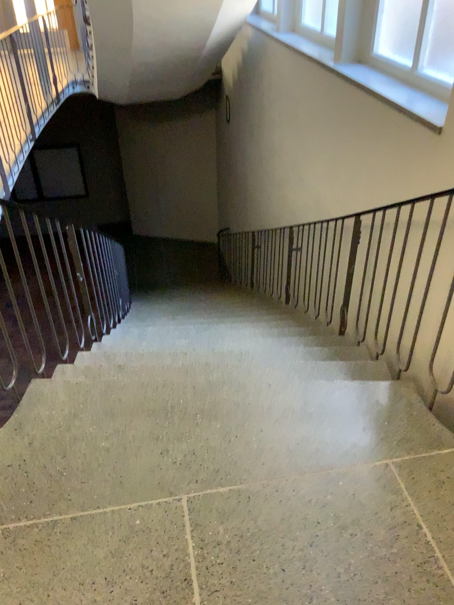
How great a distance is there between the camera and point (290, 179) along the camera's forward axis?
4.61m

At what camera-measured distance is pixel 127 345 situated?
9.34ft

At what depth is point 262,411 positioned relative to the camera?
198cm

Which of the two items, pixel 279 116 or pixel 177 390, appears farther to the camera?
pixel 279 116

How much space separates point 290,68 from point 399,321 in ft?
9.06

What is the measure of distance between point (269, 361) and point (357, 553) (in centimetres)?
113

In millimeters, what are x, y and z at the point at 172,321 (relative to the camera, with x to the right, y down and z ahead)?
(-382, 182, 3615)

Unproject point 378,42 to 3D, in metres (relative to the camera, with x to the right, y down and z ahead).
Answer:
(1.04, -1.74, 3.46)

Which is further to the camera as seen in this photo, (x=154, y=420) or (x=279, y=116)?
(x=279, y=116)

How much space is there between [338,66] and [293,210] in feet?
4.69

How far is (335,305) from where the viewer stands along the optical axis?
11.7 feet

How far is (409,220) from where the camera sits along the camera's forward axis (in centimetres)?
236

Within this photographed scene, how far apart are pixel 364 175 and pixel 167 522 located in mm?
2482

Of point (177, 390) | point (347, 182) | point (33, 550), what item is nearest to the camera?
point (33, 550)

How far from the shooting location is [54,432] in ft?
6.17

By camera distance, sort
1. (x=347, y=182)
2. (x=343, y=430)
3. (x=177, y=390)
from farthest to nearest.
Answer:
(x=347, y=182) → (x=177, y=390) → (x=343, y=430)

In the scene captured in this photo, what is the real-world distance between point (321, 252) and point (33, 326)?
235 centimetres

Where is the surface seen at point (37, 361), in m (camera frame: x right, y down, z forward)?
(-0.82, 0.29, 2.19)

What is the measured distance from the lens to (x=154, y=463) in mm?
1763

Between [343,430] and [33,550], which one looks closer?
[33,550]

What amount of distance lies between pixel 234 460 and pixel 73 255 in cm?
156

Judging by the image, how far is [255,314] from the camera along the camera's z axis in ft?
13.1

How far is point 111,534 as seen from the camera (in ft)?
5.10
